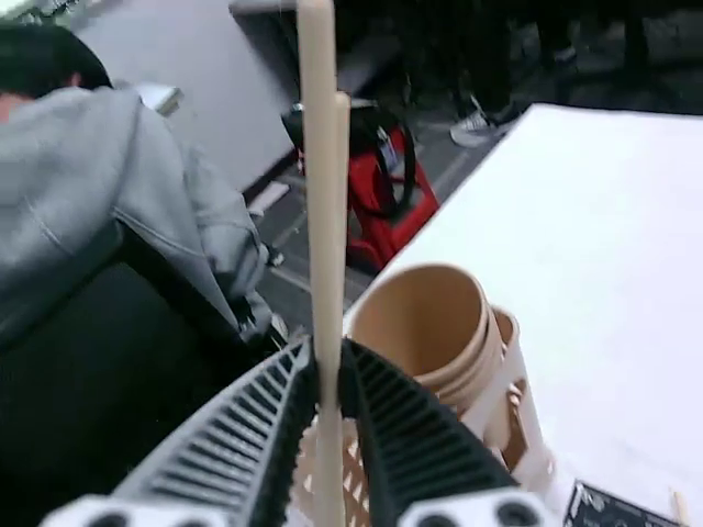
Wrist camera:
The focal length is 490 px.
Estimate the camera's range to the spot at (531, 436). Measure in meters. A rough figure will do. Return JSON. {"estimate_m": 0.32}
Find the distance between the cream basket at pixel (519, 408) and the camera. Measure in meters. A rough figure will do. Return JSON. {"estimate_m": 0.29}
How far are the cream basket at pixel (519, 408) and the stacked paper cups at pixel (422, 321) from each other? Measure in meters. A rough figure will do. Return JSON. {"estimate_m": 0.08}
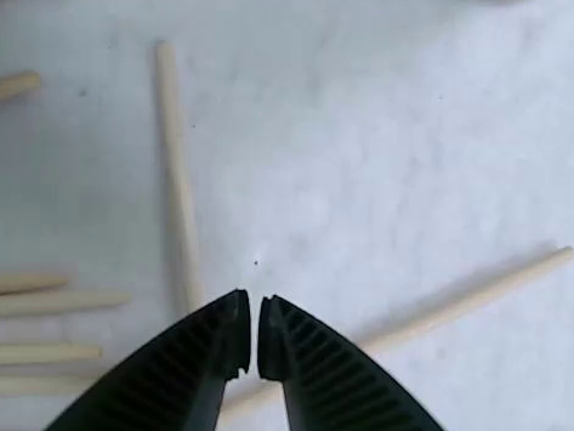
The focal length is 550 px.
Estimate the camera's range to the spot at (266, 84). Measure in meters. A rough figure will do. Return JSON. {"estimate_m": 0.16}
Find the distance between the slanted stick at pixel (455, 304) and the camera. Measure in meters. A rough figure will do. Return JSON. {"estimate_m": 0.16}
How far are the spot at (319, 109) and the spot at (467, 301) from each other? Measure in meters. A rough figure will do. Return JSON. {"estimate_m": 0.07}
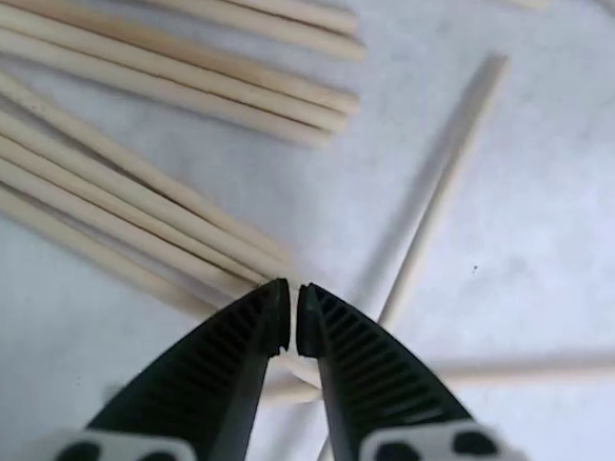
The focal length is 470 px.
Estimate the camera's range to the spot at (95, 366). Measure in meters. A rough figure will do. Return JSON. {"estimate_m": 0.14}
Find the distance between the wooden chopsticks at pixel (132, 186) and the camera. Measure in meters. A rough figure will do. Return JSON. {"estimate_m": 0.13}
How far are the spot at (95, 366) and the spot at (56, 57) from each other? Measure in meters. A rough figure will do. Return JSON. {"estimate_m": 0.09}
